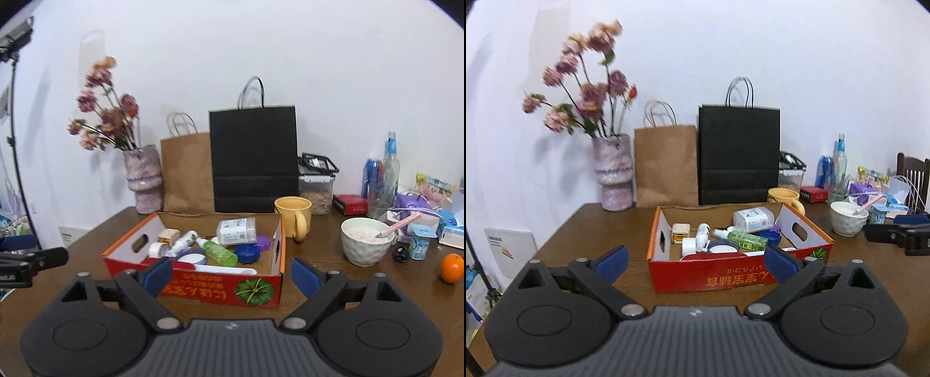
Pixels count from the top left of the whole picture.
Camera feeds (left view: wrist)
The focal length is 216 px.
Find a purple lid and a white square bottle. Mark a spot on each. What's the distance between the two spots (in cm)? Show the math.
Purple lid: at (263, 241), depth ≈ 48.2 cm
White square bottle: at (237, 231), depth ≈ 45.3 cm
Gap across the image ≈ 6.5 cm
Depth gap = 48.2 − 45.3 = 2.9 cm
Total distance = √(gap across the image² + depth gap²) = √(6.5² + 2.9²) = 7.1 cm
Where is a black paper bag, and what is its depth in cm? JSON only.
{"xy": [255, 158], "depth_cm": 59.9}
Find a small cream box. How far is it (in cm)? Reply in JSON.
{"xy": [168, 235], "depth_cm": 50.5}
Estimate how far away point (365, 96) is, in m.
0.54
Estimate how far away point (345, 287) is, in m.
0.08
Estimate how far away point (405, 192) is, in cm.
55.9
